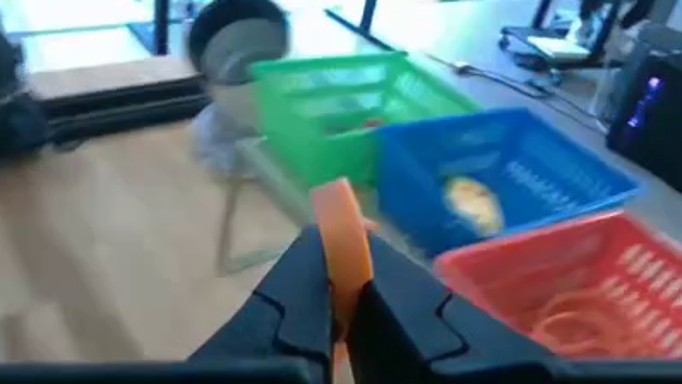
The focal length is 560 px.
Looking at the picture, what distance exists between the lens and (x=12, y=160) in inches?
22.10

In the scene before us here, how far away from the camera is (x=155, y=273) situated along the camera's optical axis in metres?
0.487

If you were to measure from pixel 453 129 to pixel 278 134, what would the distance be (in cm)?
12.9

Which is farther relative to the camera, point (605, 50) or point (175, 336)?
point (605, 50)

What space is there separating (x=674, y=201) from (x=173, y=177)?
2.410 m

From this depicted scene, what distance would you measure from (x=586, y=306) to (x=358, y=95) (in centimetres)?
24.3

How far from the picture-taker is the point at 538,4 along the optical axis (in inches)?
170.49

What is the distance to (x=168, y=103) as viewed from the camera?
69.1cm

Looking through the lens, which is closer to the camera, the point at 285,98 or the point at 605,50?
the point at 285,98

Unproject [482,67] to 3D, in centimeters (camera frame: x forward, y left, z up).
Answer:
(311.1, -78.0, 69.8)

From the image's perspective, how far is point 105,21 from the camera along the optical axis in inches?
109.65

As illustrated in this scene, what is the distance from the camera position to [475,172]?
44.6cm

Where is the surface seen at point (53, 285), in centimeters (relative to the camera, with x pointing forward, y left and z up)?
(45.0, 24.1, -7.8)

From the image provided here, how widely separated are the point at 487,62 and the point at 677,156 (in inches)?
42.71

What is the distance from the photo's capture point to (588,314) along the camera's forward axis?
34.6 cm

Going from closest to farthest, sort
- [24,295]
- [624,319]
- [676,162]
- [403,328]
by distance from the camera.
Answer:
[403,328]
[624,319]
[24,295]
[676,162]

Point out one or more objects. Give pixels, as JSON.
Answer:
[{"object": "thin orange band", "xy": [343, 237]}]

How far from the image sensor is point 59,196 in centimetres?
53.6
